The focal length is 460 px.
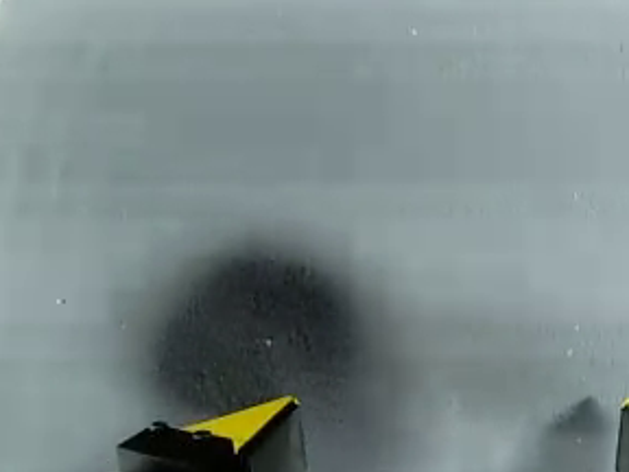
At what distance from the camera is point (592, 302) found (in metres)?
0.11

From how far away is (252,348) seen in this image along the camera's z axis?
0.422ft

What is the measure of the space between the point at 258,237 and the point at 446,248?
0.169 ft

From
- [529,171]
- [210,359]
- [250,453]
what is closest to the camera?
[250,453]

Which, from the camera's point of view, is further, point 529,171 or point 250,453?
point 529,171

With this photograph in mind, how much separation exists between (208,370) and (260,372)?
0.67 inches

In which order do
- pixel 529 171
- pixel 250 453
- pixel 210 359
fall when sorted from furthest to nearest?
pixel 210 359, pixel 529 171, pixel 250 453

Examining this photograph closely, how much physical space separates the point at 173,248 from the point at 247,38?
6.6 centimetres

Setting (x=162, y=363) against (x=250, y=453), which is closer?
(x=250, y=453)

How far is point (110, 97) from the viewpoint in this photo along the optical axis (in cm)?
14.5

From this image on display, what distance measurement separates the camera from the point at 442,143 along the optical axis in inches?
4.63

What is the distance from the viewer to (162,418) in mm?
137

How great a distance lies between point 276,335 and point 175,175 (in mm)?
56

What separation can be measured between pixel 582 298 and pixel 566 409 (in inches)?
1.28

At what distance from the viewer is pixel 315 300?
124 millimetres

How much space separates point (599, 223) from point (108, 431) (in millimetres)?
173

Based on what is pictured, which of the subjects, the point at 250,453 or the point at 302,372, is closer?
the point at 250,453

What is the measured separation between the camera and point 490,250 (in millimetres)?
114

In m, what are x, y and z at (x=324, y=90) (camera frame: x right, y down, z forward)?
(0.001, -0.040, 0.126)

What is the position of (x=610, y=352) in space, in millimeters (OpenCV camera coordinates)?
(79, 33, 104)

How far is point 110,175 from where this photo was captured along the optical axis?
143 mm

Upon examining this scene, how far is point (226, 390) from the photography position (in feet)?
0.43

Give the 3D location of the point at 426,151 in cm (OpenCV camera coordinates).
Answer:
(2.9, -2.3, 11.8)
